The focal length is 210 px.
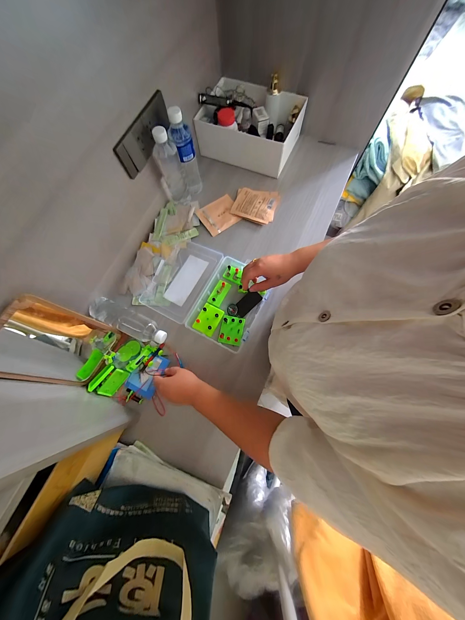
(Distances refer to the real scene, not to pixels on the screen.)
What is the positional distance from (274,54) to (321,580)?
160.3cm

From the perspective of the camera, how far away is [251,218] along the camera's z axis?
652 millimetres

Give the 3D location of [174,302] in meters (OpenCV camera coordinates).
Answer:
(-0.160, -0.022, 0.584)

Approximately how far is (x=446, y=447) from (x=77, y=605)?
431 mm

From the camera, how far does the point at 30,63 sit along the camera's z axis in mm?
309

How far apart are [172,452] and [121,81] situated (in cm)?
79.3

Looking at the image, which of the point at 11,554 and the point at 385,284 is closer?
the point at 385,284

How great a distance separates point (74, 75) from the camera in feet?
1.157

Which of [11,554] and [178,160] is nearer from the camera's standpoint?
[11,554]

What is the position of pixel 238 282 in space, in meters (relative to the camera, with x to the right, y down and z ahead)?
(0.018, -0.077, 0.595)

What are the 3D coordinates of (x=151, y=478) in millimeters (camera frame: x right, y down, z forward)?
(-180, 374, 468)

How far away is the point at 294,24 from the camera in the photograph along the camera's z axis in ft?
2.419

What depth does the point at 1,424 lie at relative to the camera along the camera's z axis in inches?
12.15

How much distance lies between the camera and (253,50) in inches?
30.45

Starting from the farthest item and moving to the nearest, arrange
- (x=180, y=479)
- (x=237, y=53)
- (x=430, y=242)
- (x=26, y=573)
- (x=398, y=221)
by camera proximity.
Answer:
(x=237, y=53) > (x=180, y=479) > (x=26, y=573) > (x=398, y=221) > (x=430, y=242)

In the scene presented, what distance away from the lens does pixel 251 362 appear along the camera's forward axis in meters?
0.566

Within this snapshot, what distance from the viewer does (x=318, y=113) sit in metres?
0.696

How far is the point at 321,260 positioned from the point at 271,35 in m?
1.001

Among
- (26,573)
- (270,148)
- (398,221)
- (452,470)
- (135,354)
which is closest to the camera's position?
(452,470)

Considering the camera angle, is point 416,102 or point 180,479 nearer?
point 180,479

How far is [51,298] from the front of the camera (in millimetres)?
464

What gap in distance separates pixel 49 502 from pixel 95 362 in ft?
0.939

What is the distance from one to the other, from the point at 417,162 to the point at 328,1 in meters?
0.558
